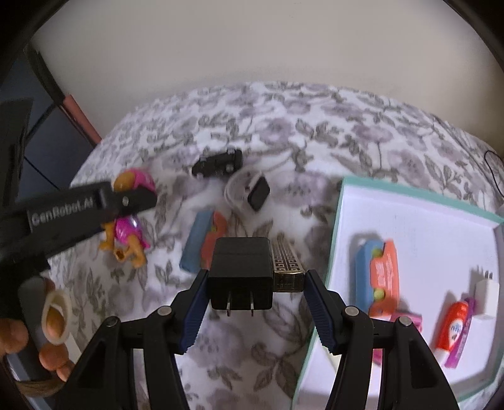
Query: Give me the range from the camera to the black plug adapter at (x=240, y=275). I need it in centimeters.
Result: I'd say 10.3 centimeters.
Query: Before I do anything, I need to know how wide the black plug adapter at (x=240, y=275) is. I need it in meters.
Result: Probably around 0.036 meters.
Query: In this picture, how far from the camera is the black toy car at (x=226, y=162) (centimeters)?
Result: 23.2 centimeters.
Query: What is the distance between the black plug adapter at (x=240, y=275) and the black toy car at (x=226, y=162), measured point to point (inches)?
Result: My estimate is 6.6 inches.
